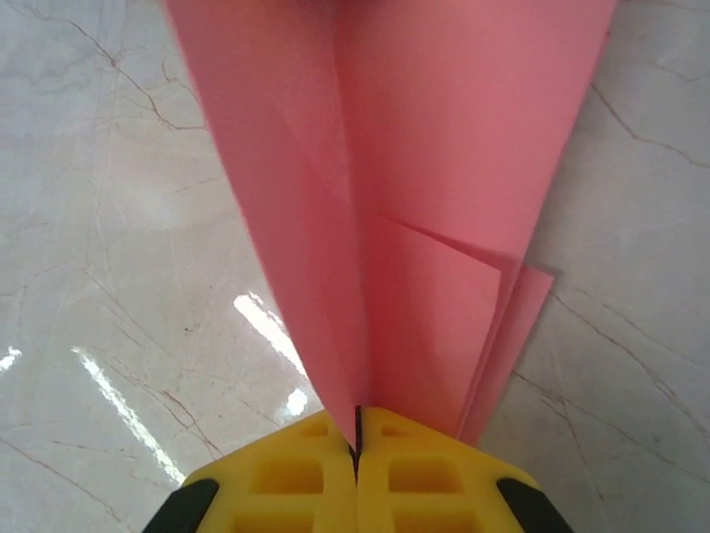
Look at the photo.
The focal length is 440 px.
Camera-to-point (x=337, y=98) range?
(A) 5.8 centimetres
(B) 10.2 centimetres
(B)
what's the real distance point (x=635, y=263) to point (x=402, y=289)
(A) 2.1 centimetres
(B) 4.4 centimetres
(B)
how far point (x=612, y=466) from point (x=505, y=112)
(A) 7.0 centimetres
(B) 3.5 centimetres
(A)
